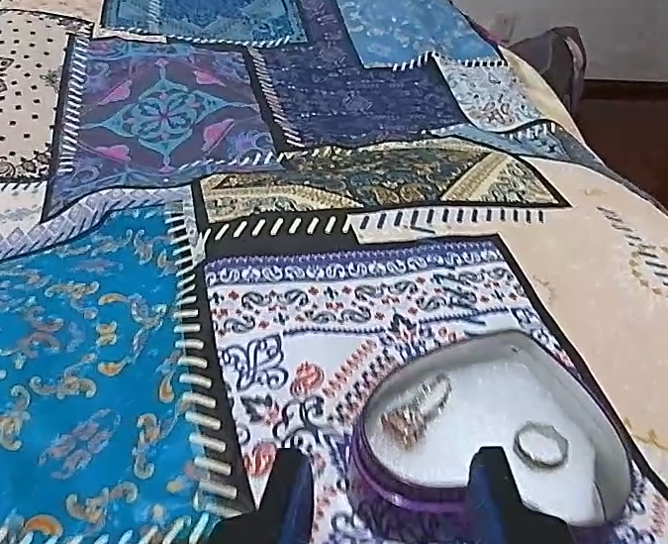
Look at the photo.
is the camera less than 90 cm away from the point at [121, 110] yes
